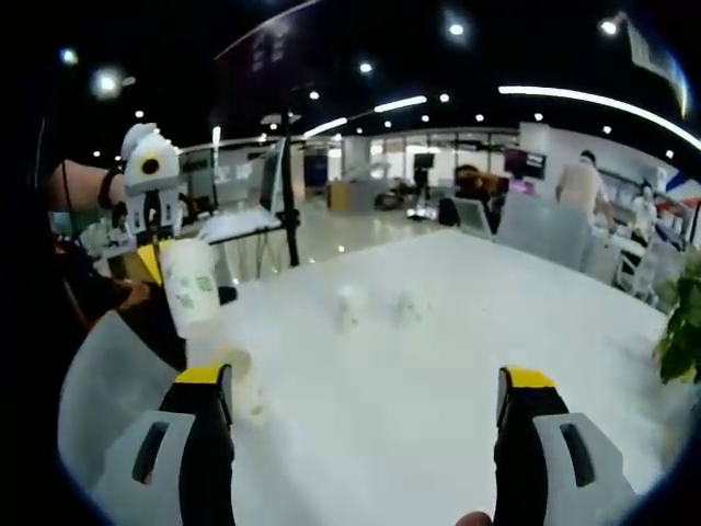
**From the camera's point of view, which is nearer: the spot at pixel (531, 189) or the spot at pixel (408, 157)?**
spot at pixel (531, 189)

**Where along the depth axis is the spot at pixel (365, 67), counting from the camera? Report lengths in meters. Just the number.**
2.29

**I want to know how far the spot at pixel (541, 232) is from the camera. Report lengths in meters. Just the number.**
0.81

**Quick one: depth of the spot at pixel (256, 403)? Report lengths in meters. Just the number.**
0.22

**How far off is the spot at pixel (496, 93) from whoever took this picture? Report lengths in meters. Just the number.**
2.81

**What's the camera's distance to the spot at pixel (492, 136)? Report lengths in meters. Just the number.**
4.39

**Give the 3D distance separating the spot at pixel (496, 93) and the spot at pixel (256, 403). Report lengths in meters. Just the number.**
4.92

